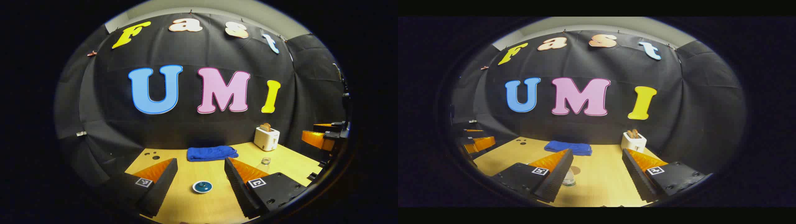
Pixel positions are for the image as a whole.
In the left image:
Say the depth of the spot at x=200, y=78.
54cm.

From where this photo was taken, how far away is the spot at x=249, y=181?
6cm.

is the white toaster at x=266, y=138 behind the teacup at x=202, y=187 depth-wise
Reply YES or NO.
YES.

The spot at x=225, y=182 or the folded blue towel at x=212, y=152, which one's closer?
The spot at x=225, y=182.

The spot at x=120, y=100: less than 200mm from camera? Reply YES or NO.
NO.

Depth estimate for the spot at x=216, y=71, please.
53cm.

